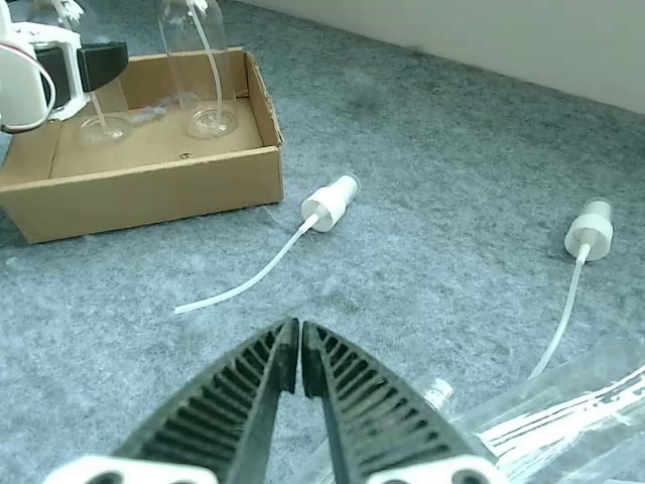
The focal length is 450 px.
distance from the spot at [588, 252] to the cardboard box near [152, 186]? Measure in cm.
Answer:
That's roughly 24.5 centimetres.
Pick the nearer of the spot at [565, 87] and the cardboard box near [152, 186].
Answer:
The cardboard box near [152, 186] is closer to the camera.
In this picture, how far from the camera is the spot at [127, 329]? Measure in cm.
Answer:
The spot at [127, 329] sits about 22.7 centimetres away.
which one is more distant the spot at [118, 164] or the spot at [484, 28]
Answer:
The spot at [484, 28] is more distant.
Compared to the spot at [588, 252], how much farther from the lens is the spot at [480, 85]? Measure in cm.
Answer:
Just about 15.8 centimetres.
